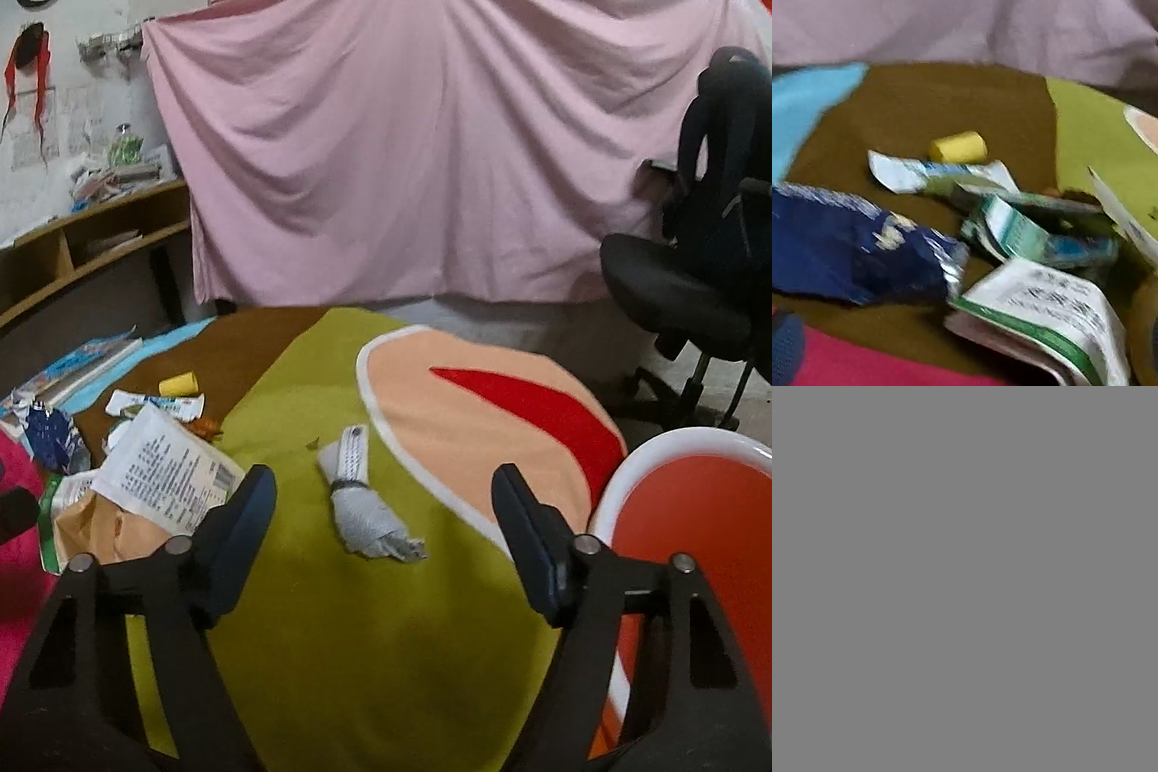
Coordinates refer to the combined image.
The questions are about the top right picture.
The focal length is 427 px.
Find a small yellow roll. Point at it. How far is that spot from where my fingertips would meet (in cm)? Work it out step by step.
Where the fingertips would meet: at (973, 304), depth ≈ 13.1 cm
Small yellow roll: at (958, 144), depth ≈ 23.3 cm
Forward = object depth − fingertip depth = 23.3 − 13.1 = 10.2 cm
Right of the fingertips ≈ -0.9 cm
Down from the fingertips ≈ -6.1 cm
Straight-line distance = √(forward² + right² + down²) = √(10.2² + (-0.9)² + (-6.1)²) = 11.9 cm
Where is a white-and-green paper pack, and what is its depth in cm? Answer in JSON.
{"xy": [1054, 336], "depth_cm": 12.0}
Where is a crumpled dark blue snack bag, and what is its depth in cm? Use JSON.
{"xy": [819, 245], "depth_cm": 15.1}
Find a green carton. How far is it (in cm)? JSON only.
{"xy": [1028, 231], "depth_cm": 18.4}
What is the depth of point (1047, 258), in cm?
17.4
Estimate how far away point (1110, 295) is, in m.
0.16
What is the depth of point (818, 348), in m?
0.12
